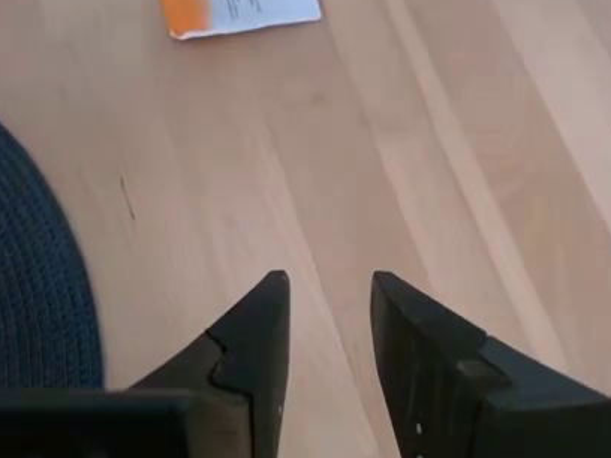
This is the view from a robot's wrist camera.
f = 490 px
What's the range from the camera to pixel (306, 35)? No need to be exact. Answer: ~25 centimeters
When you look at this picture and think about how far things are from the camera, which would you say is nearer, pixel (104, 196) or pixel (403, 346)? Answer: Pixel (403, 346)
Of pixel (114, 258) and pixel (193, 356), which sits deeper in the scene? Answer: Pixel (114, 258)
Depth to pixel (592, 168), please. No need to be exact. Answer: ~25 centimeters
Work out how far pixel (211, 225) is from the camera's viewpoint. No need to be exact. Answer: ~23 centimeters
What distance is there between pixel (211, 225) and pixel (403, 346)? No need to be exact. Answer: ~16 centimeters
